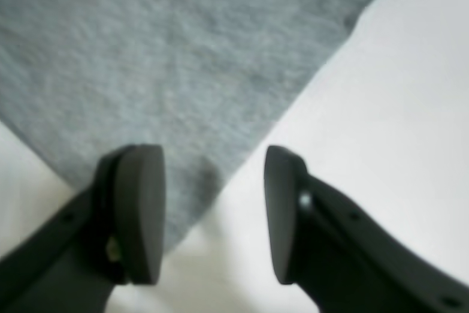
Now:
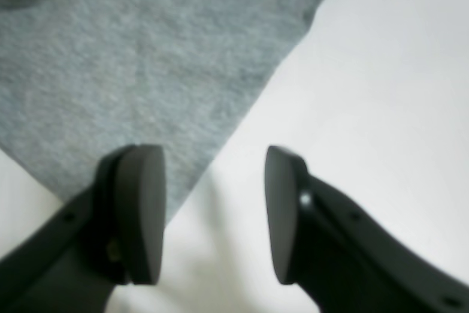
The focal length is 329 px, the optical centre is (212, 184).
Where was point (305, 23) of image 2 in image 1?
[346, 30]
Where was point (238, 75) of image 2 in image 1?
[275, 77]
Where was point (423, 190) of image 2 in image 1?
[453, 210]
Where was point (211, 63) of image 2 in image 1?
[246, 62]
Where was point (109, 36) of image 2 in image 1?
[139, 23]
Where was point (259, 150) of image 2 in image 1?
hidden
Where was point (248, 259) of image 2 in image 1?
hidden
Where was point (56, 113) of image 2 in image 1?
[78, 100]
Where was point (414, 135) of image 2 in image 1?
[449, 153]
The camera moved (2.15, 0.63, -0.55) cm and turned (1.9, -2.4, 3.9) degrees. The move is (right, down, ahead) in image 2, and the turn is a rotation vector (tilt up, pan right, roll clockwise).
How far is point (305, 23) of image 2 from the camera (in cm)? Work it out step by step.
In image 1: (346, 30)
Lens distortion: small
Without the rotation = (346, 30) rotated by (-1.9, 2.4, -3.9) degrees = (350, 31)
Parallax in x = 350 − 305 = 45 px
Pixels from centre = 350 − 212 = 138 px
Depth = (focal length × move right − pixels from centre × move ahead) ÷ parallax = (329 × 2.15 − 138 × (-0.55)) ÷ 45 = (707.35 − (-75.9)) ÷ 45 = 783.25 ÷ 45 = 17.4 cm
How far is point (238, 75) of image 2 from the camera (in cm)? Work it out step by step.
In image 1: (275, 77)
Lens distortion: small
Without the rotation = (275, 77) rotated by (-1.9, 2.4, -3.9) degrees = (282, 84)
Parallax in x = 282 − 238 = 44 px
Pixels from centre = 282 − 212 = 70 px
Depth = (focal length × move right − pixels from centre × move ahead) ÷ parallax = (329 × 2.15 − 70 × (-0.55)) ÷ 44 = (707.35 − (-38.5)) ÷ 44 = 745.85 ÷ 44 = 17.0 cm
